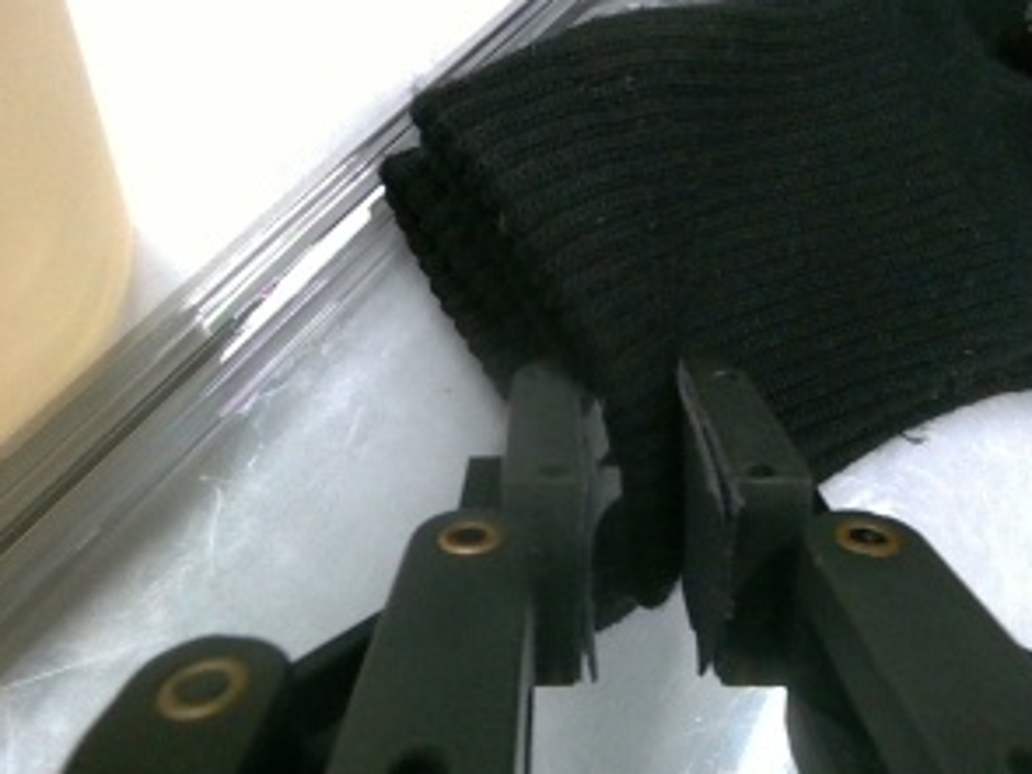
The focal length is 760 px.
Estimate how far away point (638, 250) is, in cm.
9.6
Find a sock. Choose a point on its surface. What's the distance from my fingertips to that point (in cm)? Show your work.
Where the fingertips would meet: pixel (617, 422), depth: about 11.4 cm
Sock: pixel (767, 183), depth: about 11.0 cm
Forward = object depth - fingertip depth = 11.0 - 11.4 = -0.4 cm
Right of the fingertips: about 2.2 cm
Down from the fingertips: about -3.5 cm
Distance = sqrt(forward^2 + right^2 + down^2) = sqrt((-0.4)^2 + 2.2^2 + (-3.5)^2) = 4.2 cm
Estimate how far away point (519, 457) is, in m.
0.078
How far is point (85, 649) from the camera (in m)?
0.091
